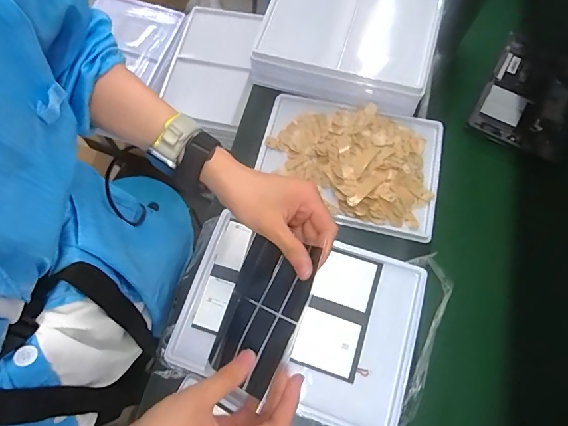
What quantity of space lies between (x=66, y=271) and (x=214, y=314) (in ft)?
0.85

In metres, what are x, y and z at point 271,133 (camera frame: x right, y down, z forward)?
(-0.027, -0.153, 0.783)

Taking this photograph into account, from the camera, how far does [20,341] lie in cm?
35.3

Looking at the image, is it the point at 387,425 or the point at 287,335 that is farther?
the point at 387,425

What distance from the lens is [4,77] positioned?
0.24 meters

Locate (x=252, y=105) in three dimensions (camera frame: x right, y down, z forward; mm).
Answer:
(-68, -226, 845)

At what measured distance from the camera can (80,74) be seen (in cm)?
35.9

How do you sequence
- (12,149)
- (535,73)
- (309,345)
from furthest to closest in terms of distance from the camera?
(535,73) → (309,345) → (12,149)

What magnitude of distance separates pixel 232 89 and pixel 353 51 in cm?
29.0

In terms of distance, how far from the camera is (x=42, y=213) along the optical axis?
0.944 feet

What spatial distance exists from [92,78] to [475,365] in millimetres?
713

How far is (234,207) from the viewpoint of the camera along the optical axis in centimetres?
38.1

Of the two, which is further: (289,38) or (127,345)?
(289,38)

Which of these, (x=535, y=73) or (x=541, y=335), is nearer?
(x=541, y=335)

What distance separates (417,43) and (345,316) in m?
0.57

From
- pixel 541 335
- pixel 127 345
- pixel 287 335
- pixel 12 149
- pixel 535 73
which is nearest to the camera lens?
pixel 12 149

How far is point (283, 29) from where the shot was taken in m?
0.90

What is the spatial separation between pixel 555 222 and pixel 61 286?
71.6 centimetres

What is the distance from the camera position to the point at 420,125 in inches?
30.74

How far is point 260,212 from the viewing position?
0.37m

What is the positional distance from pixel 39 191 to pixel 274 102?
58.8 centimetres

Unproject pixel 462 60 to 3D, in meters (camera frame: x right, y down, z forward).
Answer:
(0.449, -0.388, 1.057)

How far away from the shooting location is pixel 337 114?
2.579 feet
